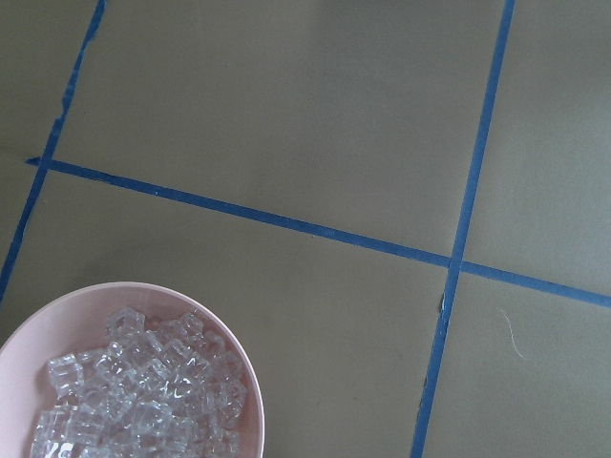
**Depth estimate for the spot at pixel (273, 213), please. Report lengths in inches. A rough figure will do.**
16 inches

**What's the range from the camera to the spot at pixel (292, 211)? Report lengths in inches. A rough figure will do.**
16 inches

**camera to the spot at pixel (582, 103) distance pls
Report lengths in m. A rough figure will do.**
0.43 metres

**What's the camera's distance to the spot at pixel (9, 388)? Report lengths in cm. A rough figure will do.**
32 centimetres

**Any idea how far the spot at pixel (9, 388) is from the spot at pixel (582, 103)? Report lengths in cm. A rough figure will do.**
56 centimetres

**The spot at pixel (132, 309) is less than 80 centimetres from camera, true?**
Yes

